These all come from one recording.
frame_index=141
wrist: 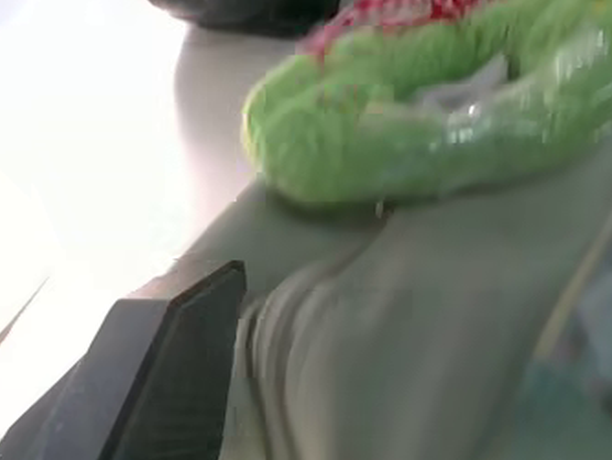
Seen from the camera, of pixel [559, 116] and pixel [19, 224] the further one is pixel [19, 224].
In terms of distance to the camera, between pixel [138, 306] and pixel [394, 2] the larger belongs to pixel [394, 2].
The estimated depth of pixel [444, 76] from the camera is 0.185 m.
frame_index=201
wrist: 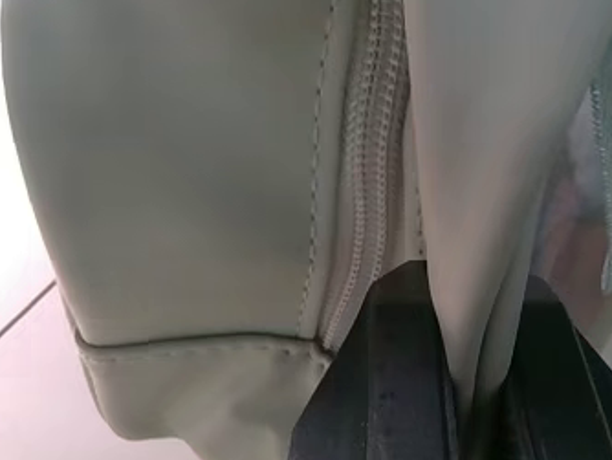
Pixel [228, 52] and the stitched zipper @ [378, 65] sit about 0.020 m from each other.
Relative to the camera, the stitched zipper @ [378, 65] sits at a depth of 0.086 m.
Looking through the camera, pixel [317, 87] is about 0.092 m away.
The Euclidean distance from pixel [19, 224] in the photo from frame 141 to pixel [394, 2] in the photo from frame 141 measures 0.301 m.
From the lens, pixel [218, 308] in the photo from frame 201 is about 0.114 m away.
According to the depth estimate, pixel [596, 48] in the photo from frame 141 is 0.155 m from the camera.
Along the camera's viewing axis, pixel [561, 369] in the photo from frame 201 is 0.065 m out.
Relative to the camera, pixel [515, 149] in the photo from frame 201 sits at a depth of 0.061 m.
